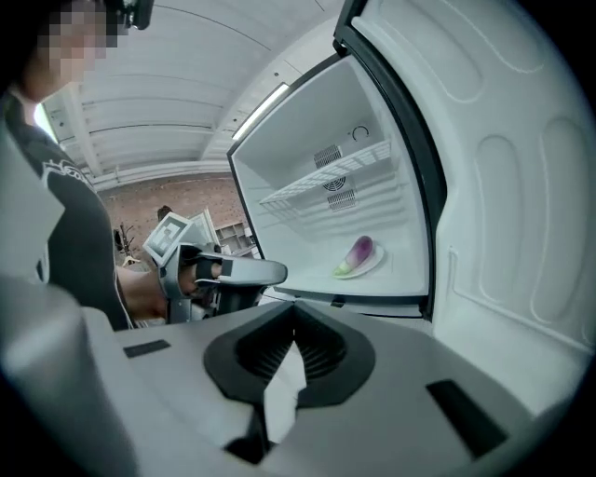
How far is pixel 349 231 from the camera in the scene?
450 mm

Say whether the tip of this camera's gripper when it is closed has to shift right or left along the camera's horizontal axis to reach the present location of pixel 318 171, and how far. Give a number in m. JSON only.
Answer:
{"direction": "right", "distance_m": 0.051}

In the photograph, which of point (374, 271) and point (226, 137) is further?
point (226, 137)

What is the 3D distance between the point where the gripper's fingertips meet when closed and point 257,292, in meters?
0.08

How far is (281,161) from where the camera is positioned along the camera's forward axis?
0.45 metres

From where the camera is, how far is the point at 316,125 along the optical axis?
1.029ft

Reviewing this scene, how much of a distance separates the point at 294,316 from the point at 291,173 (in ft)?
1.62

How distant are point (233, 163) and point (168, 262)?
352 mm

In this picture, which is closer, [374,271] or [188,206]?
[374,271]

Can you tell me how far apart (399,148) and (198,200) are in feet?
10.56

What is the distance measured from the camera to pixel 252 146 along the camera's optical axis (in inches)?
13.48

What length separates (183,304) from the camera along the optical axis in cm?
12.1

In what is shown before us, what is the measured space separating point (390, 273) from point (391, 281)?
3.1 centimetres

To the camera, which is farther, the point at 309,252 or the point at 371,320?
the point at 309,252

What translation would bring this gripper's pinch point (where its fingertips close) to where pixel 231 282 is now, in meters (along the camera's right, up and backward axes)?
(-0.064, 0.001, -0.033)

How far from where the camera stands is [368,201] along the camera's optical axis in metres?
0.39

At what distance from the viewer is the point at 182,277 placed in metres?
0.13

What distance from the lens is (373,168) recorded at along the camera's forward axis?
0.35 metres

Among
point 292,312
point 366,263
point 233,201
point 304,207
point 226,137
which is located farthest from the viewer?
point 233,201

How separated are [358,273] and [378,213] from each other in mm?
194

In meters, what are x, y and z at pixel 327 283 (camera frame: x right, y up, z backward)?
(0.072, -0.119, -0.328)

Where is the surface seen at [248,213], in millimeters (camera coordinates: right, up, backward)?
(-144, 61, -394)

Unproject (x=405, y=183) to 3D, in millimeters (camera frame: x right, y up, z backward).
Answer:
(184, 87, -199)

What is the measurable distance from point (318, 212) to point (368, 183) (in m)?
0.20

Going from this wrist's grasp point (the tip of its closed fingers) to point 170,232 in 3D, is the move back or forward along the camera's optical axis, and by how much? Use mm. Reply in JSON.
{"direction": "forward", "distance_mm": 31}

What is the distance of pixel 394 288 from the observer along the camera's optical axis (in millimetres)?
223

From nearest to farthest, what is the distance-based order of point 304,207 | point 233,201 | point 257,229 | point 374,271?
point 374,271 → point 257,229 → point 304,207 → point 233,201
